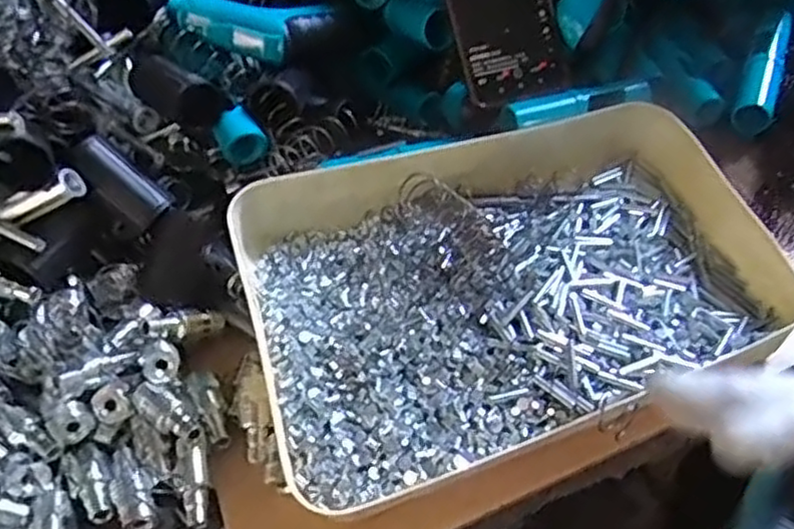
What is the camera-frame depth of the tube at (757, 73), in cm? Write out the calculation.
Edge pixels: (778, 11), (748, 137)
True size parallel to the image plane ≈ 10.0 cm
Size in pixels = √((778 - 748)² + (137 - 11)²) = 130 px
Focal length ≈ 700 px
Distance = focal length × true size / size in pixels = 700 × 10.0 / 130 = 53.8 cm
